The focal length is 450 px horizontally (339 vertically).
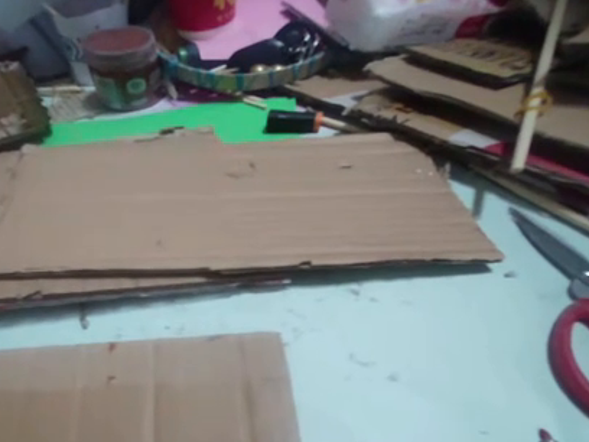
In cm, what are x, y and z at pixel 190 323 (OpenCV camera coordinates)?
(-4.9, 6.5, 21.0)

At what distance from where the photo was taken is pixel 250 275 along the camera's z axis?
0.223 m

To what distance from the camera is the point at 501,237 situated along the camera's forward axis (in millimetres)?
273

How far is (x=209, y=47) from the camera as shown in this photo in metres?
0.456

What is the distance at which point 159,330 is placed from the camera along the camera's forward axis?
0.207 m

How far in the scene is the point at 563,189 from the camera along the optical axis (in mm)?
282

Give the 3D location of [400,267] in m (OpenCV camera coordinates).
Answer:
(0.050, 0.031, 0.235)

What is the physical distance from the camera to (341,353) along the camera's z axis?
199mm

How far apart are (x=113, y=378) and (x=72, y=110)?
0.353 metres

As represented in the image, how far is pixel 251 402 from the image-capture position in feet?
0.552

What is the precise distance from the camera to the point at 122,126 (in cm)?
39.6

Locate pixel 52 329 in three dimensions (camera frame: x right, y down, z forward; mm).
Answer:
(-122, 69, 204)

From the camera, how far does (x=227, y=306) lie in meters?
0.222

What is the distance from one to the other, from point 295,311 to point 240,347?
1.60 inches
